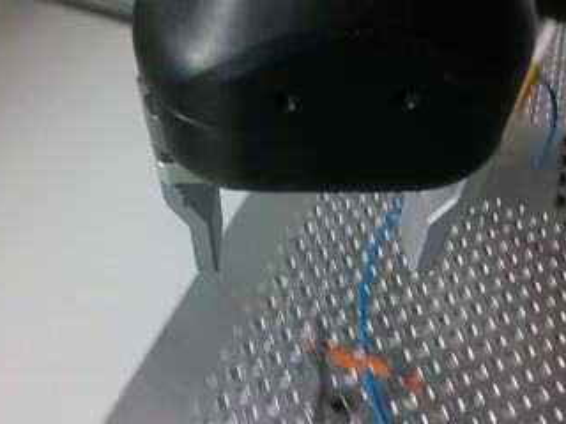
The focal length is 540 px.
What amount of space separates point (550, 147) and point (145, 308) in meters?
0.415

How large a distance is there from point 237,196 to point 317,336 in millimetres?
152

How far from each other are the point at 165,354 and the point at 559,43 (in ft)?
1.991

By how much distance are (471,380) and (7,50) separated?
606mm

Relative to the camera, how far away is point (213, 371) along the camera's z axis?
356 millimetres

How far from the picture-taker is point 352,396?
0.351 metres

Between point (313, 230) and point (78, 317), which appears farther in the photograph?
point (313, 230)

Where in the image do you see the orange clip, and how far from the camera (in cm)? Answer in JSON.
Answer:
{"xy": [347, 359], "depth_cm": 36.8}

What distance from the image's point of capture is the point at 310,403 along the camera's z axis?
1.131 ft

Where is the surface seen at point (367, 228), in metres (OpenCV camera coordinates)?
(0.071, 0.014, 0.453)

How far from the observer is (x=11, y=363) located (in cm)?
35.8

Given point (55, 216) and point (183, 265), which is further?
point (55, 216)

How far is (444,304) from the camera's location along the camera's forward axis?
15.94 inches

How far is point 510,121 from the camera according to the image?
0.563 m

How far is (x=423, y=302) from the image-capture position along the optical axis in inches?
15.92

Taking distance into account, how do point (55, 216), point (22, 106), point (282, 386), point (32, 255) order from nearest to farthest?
point (282, 386) → point (32, 255) → point (55, 216) → point (22, 106)

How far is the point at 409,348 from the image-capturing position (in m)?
0.377

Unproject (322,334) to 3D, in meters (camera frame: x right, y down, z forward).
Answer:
(0.028, 0.087, 0.380)
